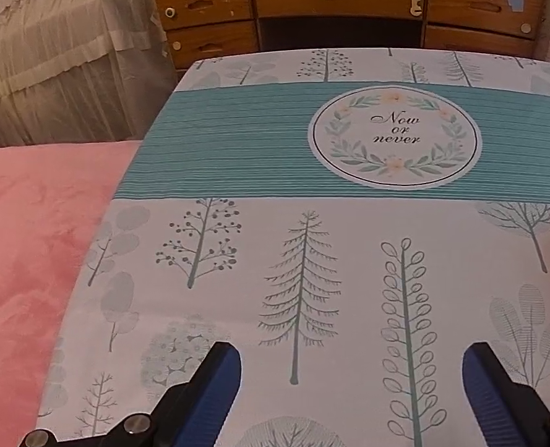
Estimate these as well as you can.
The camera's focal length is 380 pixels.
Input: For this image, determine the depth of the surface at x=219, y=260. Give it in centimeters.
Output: Approx. 34.7 cm.
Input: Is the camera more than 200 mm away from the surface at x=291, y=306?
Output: Yes.
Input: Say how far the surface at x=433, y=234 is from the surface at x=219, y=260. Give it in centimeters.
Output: Approx. 19.7 cm.
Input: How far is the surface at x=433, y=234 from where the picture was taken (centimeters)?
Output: Approx. 32.2 cm.
